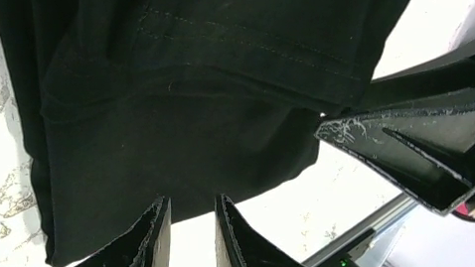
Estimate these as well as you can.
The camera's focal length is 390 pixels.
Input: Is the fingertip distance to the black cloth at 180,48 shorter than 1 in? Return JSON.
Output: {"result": false}
